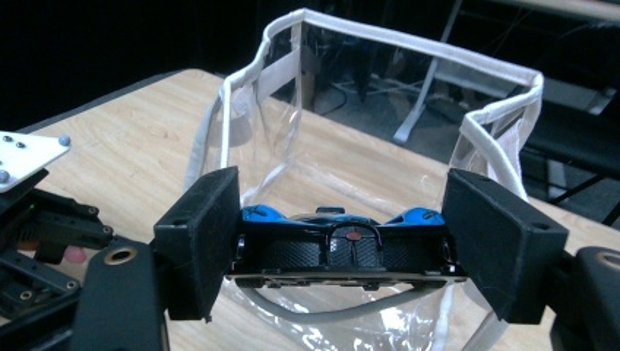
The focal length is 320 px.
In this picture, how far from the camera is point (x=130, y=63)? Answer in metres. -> 1.248
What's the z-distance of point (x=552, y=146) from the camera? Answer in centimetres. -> 102.4
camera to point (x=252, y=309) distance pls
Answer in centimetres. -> 28.8
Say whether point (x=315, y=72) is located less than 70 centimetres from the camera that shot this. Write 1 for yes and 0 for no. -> 1
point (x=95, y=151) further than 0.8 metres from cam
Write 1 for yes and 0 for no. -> 0
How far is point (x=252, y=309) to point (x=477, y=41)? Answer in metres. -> 1.963
